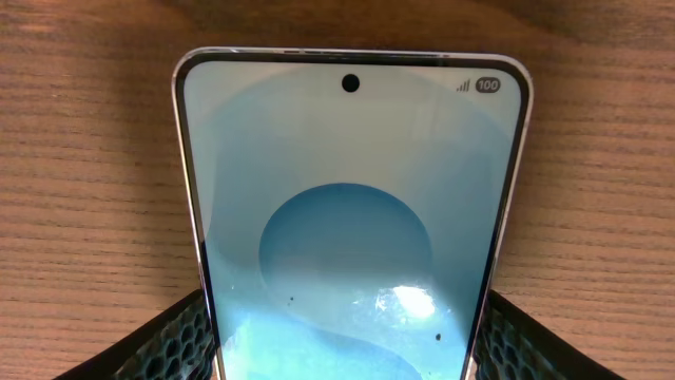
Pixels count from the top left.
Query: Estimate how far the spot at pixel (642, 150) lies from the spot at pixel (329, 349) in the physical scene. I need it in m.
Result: about 0.090 m
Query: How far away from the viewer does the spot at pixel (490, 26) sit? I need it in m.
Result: about 0.068 m
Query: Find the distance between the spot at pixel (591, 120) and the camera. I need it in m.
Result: about 0.075 m
